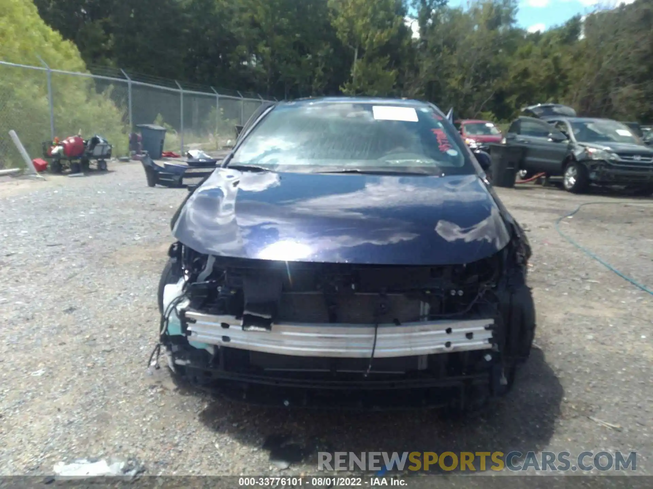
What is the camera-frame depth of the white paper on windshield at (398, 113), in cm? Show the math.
Edge pixels: (372, 112), (417, 114)
Physical size parallel to the image plane: about 34.2 cm
Apparent size = sqrt((417 - 372)^2 + (114 - 112)^2) = 45 px
Focal length: about 600 px
Distance = focal length * physical size / apparent size = 600 * 34.2 / 45 = 456.0 cm
